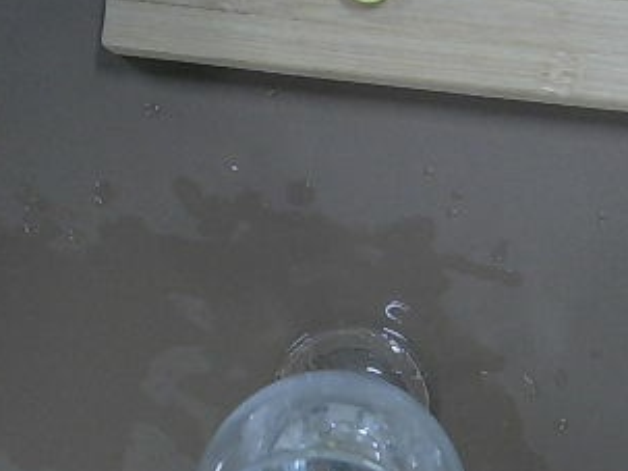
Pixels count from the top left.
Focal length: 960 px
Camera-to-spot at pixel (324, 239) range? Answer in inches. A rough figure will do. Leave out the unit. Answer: 16
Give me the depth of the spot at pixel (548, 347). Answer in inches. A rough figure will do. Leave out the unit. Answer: 16
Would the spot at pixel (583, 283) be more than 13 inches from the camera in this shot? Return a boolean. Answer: true
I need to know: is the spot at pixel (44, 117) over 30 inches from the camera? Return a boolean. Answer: false
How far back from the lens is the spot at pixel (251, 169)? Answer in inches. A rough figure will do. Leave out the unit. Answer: 16
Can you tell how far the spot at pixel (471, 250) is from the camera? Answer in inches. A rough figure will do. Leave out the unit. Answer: 16
